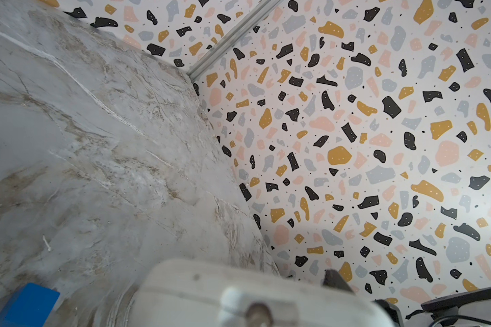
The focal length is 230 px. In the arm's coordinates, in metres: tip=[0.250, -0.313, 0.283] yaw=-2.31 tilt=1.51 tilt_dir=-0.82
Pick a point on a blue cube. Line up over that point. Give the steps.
Blue cube: at (23, 316)
Going straight down, the gripper lands: below the image
Offset right in the image ≈ -0.022 m
Offset up in the image ≈ 0.049 m
Image right, in the arm's axes = (cos(yaw), sin(yaw)) = (cos(-2.31), sin(-2.31)) = (-0.674, -0.739)
Image up, in the arm's axes = (-sin(yaw), cos(yaw)) = (0.739, -0.674)
Move = offset right × image right + offset up × image up = -0.022 × (-0.674, -0.739) + 0.049 × (0.739, -0.674) = (0.051, -0.017) m
New position = tip + move = (0.250, -0.313) + (0.051, -0.017) = (0.301, -0.330) m
Distance to move = √(0.051² + (-0.017)²) = 0.054 m
Lined up before moving (within 0.02 m)? 0.054 ≥ 0.02, so no
